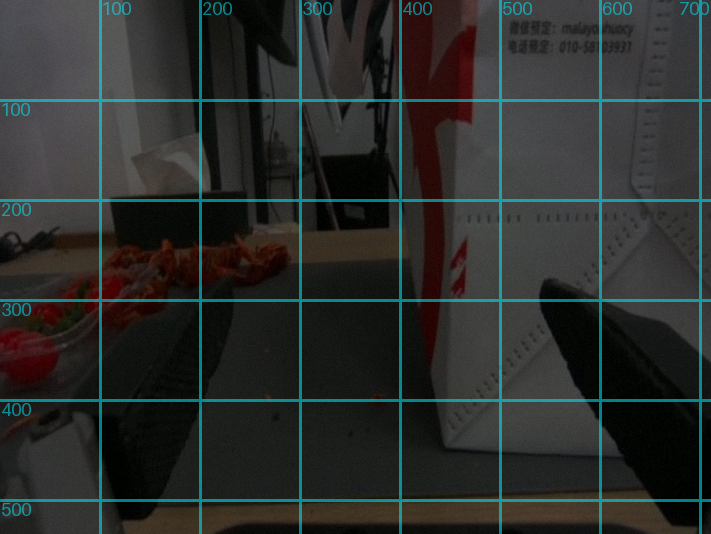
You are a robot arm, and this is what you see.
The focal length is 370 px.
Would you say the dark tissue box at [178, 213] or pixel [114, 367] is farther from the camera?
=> dark tissue box at [178, 213]
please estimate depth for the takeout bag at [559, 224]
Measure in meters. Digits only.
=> 0.187
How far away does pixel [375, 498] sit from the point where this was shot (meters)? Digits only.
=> 0.197
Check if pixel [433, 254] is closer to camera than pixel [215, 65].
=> Yes
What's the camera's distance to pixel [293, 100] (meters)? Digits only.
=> 2.718
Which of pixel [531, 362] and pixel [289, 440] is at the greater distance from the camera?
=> pixel [289, 440]
